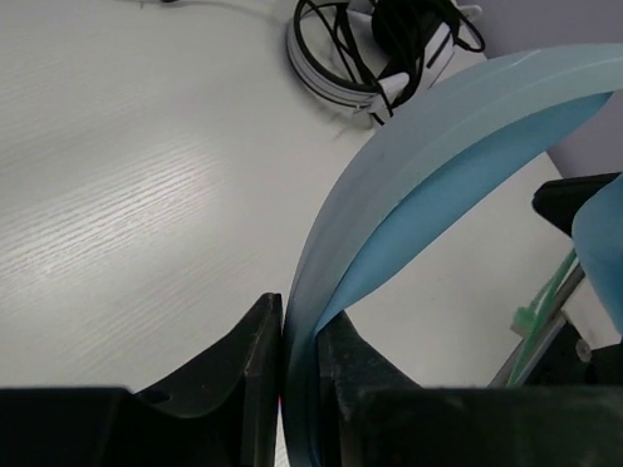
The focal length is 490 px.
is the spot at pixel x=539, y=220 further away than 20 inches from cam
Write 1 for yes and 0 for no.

1

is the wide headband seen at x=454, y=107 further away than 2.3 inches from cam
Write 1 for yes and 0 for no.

1

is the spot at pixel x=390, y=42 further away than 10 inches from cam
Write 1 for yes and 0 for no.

1

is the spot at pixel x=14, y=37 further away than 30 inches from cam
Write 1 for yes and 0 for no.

0

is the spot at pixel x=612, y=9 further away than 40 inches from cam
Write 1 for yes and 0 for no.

0

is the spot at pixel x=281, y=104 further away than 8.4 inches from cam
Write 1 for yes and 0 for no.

1

